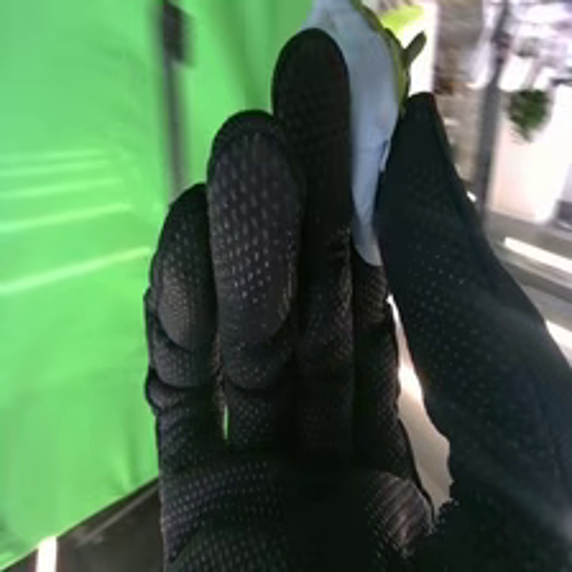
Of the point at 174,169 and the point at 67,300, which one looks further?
the point at 67,300

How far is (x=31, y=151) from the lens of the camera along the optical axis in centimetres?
88.5

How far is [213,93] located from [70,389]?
84.2cm

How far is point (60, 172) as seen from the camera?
3.069 ft

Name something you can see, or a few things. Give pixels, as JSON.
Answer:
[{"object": "pale white-blue flower", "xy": [366, 90]}]

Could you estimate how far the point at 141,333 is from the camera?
47.96 inches

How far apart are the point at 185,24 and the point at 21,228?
3.129 ft

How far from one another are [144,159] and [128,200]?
0.10 metres

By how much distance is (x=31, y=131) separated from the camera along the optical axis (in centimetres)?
87.4

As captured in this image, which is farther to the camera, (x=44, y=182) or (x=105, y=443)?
(x=105, y=443)

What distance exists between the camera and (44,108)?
877 mm

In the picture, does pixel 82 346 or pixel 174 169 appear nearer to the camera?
pixel 174 169

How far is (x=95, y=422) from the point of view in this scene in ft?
3.81

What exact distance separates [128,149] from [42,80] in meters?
0.25

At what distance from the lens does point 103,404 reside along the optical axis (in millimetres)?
1175

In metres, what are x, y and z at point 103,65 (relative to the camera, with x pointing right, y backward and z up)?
(-0.605, -0.931, 0.402)

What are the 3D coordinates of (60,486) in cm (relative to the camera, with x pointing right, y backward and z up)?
(-88.8, -110.9, -44.2)

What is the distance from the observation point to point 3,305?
93.4cm
